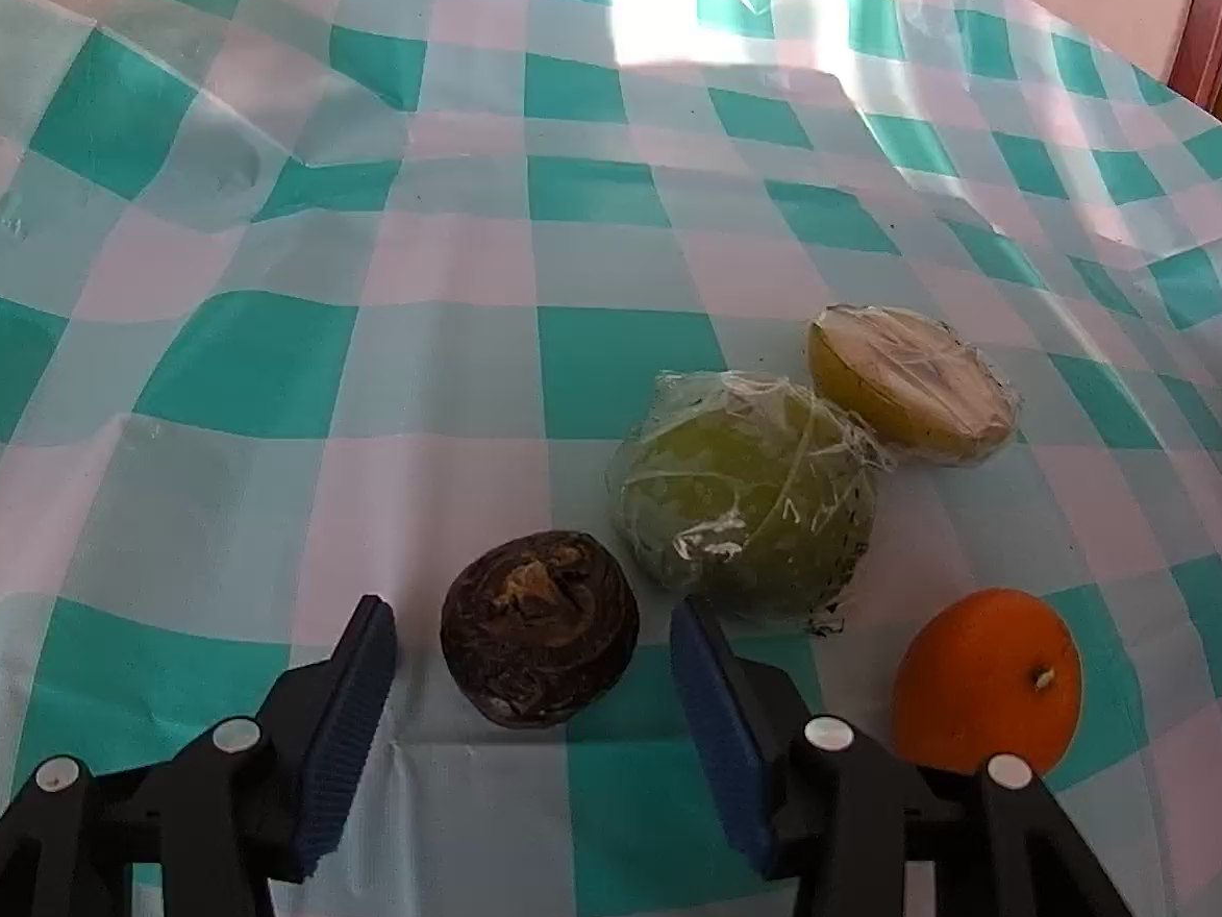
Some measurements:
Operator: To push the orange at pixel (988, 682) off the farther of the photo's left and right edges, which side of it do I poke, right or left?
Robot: Right
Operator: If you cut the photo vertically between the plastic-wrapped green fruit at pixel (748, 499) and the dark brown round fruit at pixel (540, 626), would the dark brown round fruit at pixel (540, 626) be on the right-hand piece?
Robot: No
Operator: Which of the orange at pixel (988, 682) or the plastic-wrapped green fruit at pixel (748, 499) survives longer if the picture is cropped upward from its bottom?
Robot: The plastic-wrapped green fruit
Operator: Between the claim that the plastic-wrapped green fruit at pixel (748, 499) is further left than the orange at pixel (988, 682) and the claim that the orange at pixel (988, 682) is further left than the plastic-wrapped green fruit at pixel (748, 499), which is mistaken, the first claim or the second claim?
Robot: The second claim
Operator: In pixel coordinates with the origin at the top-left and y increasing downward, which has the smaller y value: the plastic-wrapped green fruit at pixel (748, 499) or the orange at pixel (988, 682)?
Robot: The plastic-wrapped green fruit
